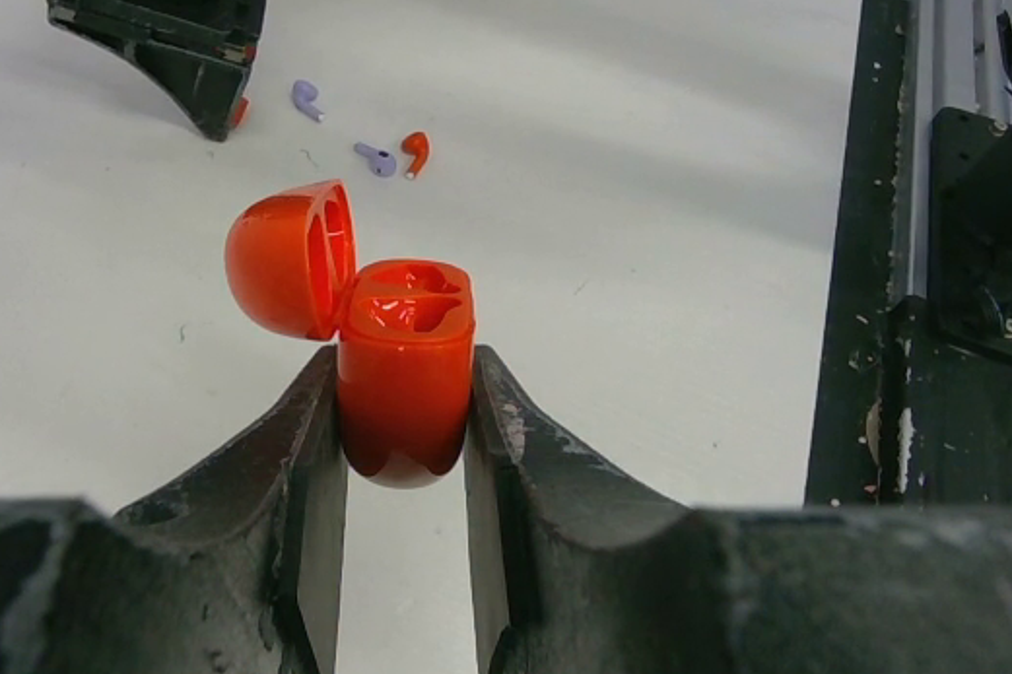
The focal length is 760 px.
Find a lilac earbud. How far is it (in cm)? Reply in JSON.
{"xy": [381, 162], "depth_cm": 44.5}
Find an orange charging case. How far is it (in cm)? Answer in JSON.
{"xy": [399, 317], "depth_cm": 11.4}
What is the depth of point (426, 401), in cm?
10.7
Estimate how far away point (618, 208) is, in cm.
45.0
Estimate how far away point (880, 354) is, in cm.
41.2
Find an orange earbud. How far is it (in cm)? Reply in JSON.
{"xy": [416, 146], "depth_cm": 45.9}
